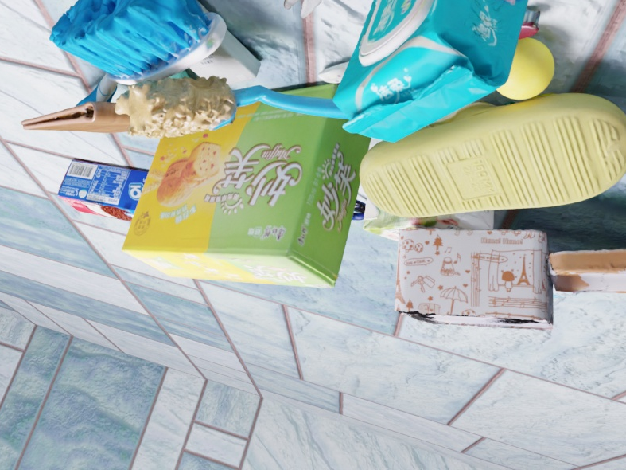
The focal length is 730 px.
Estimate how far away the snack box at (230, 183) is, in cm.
65.7
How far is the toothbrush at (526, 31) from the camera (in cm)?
51.9
